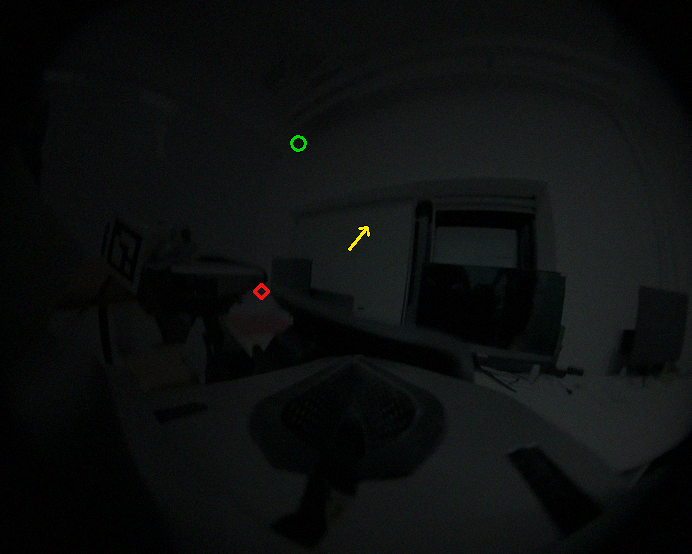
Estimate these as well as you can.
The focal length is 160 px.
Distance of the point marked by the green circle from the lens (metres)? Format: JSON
{"answer_m": 1.63}
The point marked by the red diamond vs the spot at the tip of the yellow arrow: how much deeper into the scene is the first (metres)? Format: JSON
{"answer_m": 0.25}
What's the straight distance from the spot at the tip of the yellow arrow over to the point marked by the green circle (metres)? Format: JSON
{"answer_m": 1.50}
